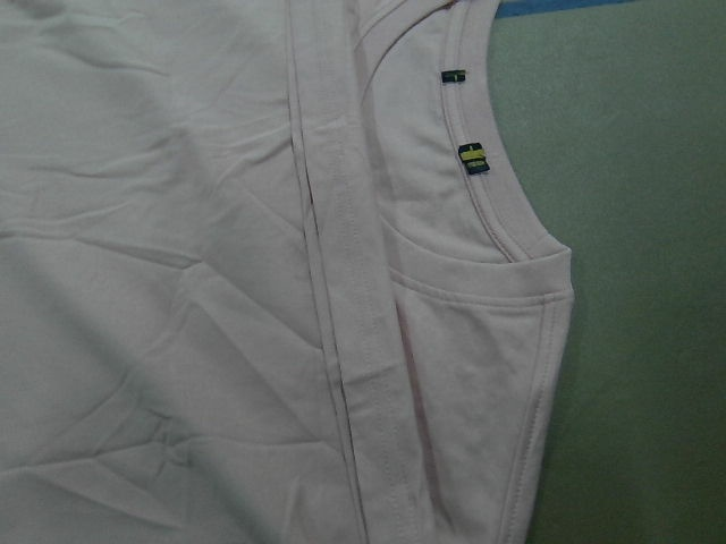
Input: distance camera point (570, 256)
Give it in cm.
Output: 24.2
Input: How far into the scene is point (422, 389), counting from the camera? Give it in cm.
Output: 23.3
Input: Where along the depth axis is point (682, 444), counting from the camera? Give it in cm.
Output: 21.4
